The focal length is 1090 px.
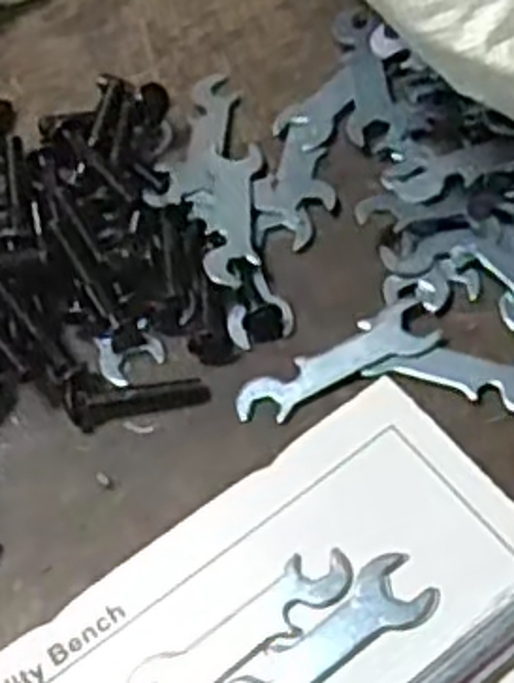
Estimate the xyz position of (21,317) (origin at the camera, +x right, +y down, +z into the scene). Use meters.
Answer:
(-0.103, -0.010, 0.494)

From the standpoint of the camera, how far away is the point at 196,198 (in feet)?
1.77

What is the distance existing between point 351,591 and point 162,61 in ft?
1.08

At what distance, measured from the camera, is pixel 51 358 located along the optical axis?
1.617 ft

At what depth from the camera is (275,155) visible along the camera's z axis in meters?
0.55

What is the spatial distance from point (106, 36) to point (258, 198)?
0.16 metres

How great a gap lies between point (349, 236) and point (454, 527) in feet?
0.53

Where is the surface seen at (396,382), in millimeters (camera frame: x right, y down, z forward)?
(59, 17, 457)

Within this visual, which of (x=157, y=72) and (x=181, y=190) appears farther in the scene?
(x=157, y=72)

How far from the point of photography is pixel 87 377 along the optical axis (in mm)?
496

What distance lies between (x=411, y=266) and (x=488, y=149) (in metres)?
0.07

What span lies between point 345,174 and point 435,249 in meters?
0.07

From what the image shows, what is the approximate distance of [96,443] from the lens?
477mm

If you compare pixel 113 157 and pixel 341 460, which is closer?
pixel 341 460

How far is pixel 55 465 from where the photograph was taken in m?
0.47

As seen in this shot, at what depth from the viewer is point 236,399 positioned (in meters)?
0.48

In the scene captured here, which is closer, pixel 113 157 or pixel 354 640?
pixel 354 640

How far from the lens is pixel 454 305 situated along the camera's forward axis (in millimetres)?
485

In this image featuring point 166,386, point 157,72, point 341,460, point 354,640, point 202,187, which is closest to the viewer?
point 354,640

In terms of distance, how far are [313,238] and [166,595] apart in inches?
7.43

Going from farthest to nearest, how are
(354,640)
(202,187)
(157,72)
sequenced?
(157,72)
(202,187)
(354,640)

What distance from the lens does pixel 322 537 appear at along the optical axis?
0.42 metres

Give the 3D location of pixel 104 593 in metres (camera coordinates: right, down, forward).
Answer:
(-0.060, 0.099, 0.427)
